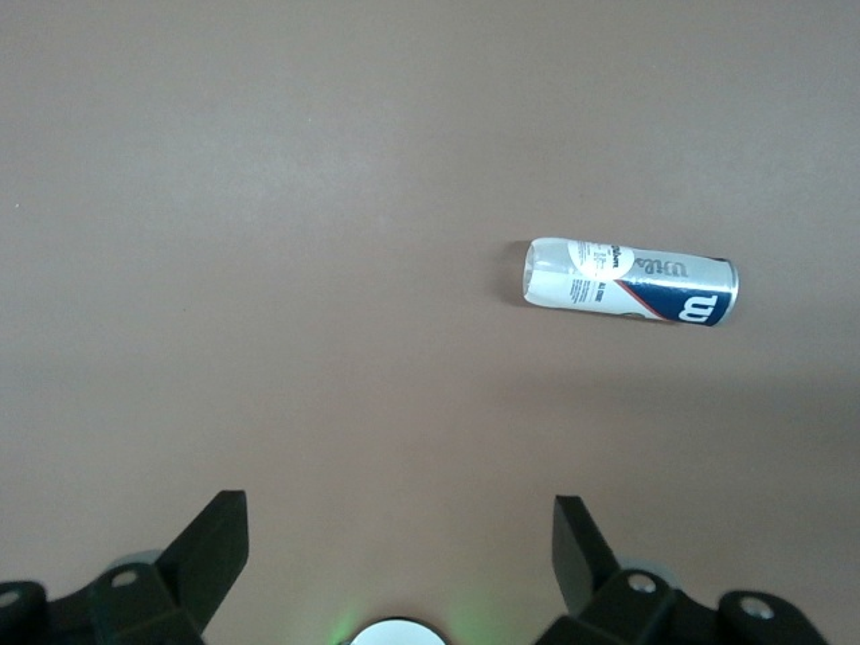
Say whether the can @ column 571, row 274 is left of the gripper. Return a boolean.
false

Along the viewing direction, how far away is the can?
536 mm

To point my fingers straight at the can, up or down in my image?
up

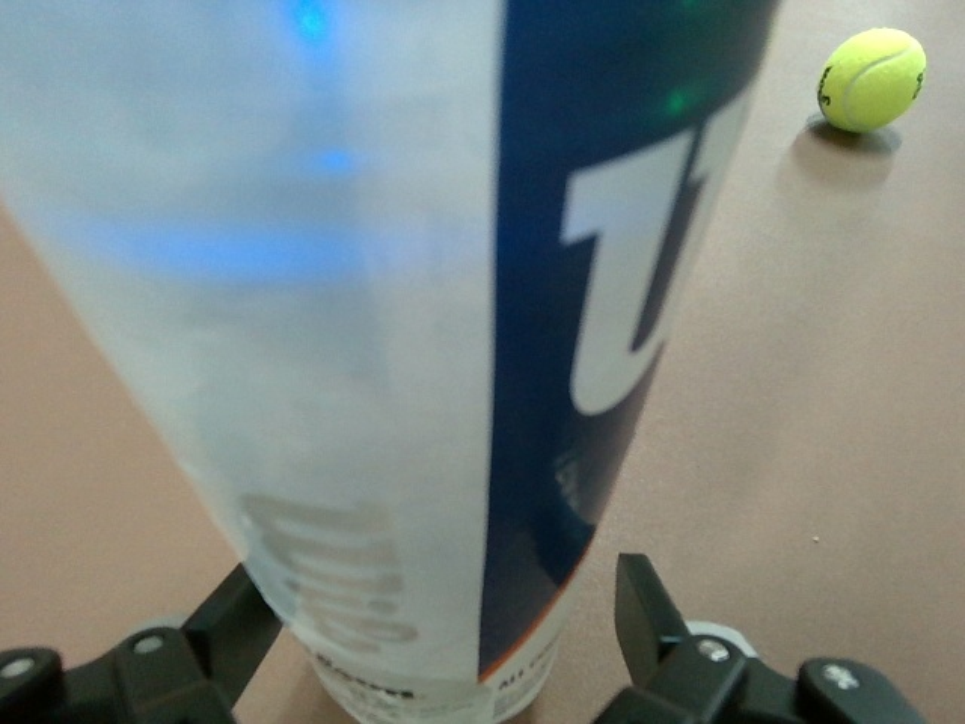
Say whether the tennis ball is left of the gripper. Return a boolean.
false

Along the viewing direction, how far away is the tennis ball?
401 mm

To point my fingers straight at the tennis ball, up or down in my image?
up

